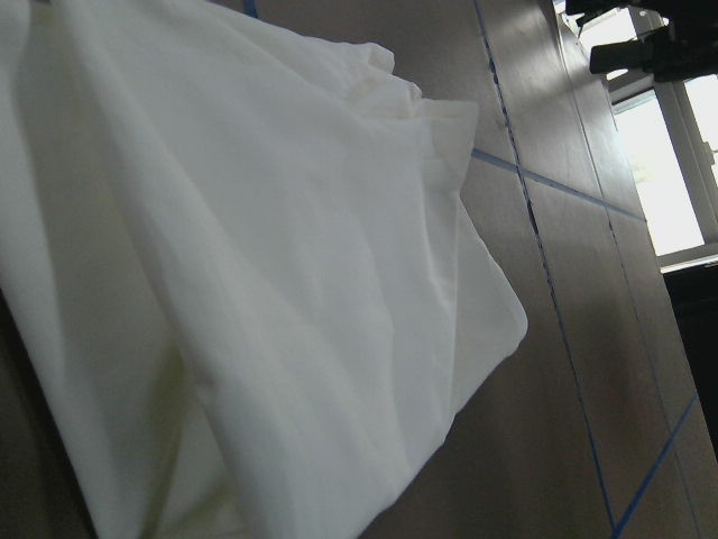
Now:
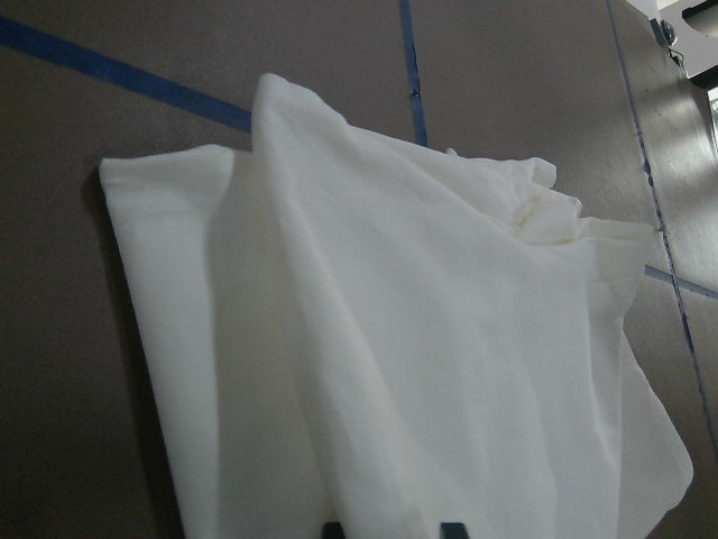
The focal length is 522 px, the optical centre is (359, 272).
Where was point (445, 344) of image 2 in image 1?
[285, 211]
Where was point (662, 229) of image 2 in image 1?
[507, 124]
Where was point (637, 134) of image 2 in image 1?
[482, 34]
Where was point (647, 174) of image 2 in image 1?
[492, 72]
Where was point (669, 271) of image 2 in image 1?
[514, 162]
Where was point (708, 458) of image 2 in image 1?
[551, 321]
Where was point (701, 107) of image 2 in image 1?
[547, 15]
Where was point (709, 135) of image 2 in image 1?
[555, 41]
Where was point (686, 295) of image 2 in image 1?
[531, 185]
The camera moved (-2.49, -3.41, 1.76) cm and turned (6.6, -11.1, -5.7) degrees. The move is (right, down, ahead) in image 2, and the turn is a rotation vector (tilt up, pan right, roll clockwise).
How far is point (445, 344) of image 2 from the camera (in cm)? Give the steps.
Match in image 1: (285, 211)
Lens distortion: small
Without the rotation = (285, 211) rotated by (-6.6, 11.1, 5.7) degrees = (390, 270)
Disparity in y = 270 - 344 = -74 px
Pixels from centre = 270 - 272 = -2 px
Depth = (focal length * move down - pixels from centre * move ahead) / disparity = (522 * (-3.41) - (-2) * 1.76) / (-74) = (-1780.02 - (-3.52)) / (-74) = -1776.5 / (-74) = 24.0 cm
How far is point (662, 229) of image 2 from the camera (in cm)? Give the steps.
Match in image 1: (507, 124)
Lens distortion: small
Without the rotation = (507, 124) rotated by (-6.6, 11.1, 5.7) degrees = (631, 199)
Disparity in x = 631 - 662 = -31 px
Pixels from centre = 631 - 359 = 272 px
Depth = (focal length * move right - pixels from centre * move ahead) / disparity = (522 * (-2.49) - 272 * 1.76) / (-31) = (-1299.78 - 478.72) / (-31) = -1778.5 / (-31) = 57.4 cm
